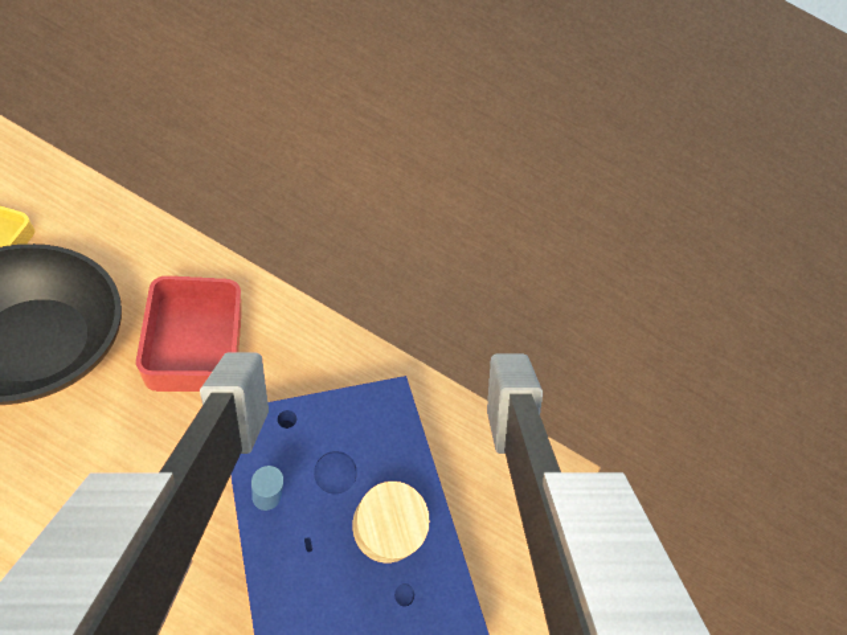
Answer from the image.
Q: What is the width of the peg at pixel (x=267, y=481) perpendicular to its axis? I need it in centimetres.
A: 1.7
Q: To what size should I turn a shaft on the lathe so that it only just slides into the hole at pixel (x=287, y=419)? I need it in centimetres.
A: 1.3
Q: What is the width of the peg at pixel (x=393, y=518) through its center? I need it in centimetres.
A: 4.5
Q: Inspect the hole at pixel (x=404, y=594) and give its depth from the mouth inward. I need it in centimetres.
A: 0.5
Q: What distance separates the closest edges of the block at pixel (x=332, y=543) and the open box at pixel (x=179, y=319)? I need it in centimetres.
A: 3.4
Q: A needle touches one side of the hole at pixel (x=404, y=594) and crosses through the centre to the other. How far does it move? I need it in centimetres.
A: 1.2
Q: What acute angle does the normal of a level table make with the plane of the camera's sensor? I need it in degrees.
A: 55
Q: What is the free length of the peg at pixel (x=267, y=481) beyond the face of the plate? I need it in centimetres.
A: 3.6
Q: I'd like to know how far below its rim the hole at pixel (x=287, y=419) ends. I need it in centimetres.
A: 2.0
